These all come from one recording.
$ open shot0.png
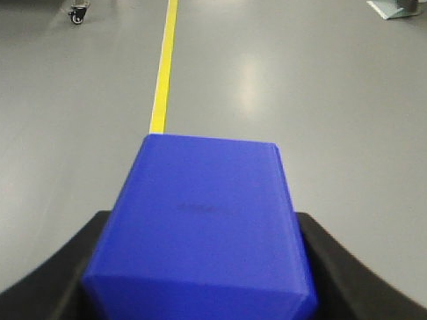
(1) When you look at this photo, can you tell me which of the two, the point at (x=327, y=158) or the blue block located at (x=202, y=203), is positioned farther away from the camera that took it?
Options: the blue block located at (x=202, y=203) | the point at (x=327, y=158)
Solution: the point at (x=327, y=158)
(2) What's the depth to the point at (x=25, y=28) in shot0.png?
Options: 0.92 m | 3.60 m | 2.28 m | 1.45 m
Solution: 2.28 m
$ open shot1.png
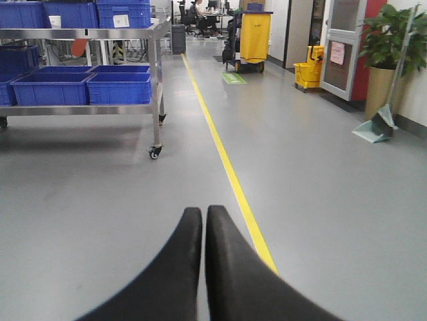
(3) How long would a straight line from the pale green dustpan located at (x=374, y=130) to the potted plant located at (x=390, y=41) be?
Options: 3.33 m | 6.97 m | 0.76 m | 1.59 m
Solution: 0.76 m
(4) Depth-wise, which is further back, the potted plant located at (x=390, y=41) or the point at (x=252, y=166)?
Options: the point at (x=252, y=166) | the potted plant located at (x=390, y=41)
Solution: the potted plant located at (x=390, y=41)
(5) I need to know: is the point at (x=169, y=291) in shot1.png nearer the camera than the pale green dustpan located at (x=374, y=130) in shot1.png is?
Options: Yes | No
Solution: Yes
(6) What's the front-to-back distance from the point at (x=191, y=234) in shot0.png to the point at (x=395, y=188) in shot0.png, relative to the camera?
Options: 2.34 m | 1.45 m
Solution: 1.45 m
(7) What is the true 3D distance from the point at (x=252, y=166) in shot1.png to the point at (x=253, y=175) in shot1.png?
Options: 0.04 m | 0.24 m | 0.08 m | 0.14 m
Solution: 0.14 m
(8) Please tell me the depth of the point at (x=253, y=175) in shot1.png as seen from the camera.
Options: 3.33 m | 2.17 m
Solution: 2.17 m
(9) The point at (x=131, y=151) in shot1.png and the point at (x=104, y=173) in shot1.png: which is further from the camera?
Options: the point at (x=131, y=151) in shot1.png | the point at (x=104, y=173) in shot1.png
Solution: the point at (x=131, y=151) in shot1.png
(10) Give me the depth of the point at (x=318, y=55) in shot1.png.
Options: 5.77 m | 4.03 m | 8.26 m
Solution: 4.03 m
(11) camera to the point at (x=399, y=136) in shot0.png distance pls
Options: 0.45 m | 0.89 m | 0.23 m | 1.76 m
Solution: 1.76 m
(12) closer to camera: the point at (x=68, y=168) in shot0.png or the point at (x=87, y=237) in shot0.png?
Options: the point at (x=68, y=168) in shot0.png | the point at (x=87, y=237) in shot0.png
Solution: the point at (x=87, y=237) in shot0.png
